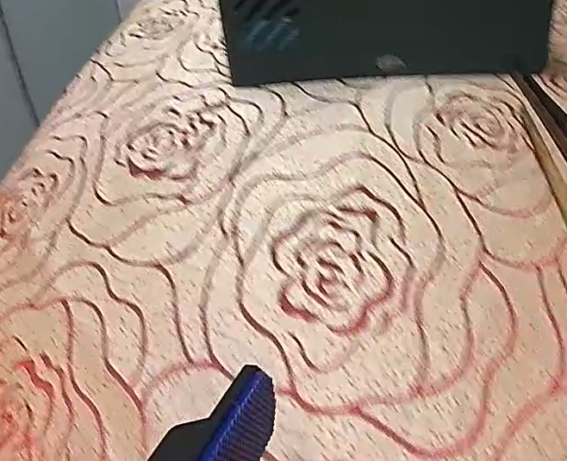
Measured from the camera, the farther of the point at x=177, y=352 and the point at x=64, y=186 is the point at x=64, y=186.
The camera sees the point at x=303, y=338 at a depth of 7.4 inches.
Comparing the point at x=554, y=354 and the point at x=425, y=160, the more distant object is the point at x=425, y=160.
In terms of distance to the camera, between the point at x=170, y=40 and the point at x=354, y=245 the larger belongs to the point at x=170, y=40.
